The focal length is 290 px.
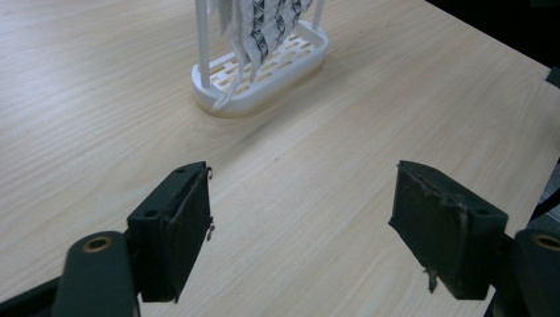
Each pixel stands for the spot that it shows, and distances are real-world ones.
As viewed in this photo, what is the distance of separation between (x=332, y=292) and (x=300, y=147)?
122 millimetres

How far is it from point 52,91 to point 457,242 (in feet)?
1.040

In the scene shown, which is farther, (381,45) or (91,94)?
(381,45)

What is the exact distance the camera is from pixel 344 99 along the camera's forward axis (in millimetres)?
304

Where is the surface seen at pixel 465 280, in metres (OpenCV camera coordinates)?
(0.045, 0.030, 0.069)

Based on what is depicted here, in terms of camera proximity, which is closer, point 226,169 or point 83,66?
point 226,169

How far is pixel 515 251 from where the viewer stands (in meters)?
0.061

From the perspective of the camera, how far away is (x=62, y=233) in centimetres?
18.7

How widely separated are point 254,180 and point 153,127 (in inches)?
3.94

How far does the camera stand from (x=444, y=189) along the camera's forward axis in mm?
76

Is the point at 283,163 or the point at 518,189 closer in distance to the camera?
the point at 283,163

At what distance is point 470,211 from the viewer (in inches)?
2.58

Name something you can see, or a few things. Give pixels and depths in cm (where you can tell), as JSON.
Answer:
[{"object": "white rack", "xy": [264, 70]}, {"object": "patterned cloth", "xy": [255, 25], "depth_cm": 20.2}]

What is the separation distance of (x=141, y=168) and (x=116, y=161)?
0.067ft

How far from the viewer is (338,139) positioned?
0.890 ft

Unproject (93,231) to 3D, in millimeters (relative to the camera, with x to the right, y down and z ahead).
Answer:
(-124, 50, 190)

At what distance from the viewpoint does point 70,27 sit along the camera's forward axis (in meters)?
0.306

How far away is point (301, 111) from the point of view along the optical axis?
28.4cm
